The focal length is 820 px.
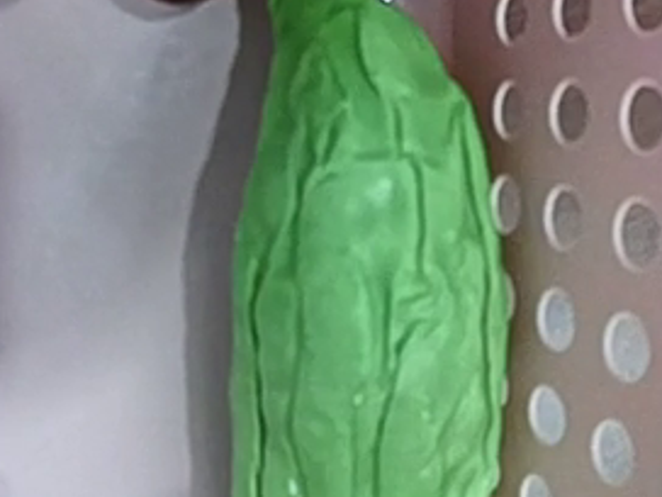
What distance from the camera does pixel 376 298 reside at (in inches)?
4.14

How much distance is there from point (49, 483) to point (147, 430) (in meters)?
0.02

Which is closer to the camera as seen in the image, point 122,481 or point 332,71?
point 332,71

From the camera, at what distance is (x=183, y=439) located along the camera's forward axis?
5.48 inches

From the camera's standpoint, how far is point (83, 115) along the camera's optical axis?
0.12m

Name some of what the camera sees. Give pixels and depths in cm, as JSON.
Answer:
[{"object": "ridged green vegetable", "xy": [363, 354], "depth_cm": 10.5}]

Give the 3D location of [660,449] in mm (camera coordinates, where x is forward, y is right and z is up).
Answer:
(94, 41, -25)

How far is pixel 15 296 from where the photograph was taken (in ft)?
0.41

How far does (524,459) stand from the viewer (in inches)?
4.82

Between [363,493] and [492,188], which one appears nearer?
[363,493]

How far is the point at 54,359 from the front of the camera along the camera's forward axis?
130mm

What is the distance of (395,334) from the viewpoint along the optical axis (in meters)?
0.11

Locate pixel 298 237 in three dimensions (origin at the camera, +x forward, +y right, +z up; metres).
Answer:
(0.106, -0.004, 0.001)

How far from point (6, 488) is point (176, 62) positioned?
0.08 meters

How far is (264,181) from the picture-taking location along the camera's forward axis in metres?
0.11

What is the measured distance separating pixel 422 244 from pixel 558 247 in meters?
0.02

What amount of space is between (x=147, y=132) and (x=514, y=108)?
5.8 centimetres
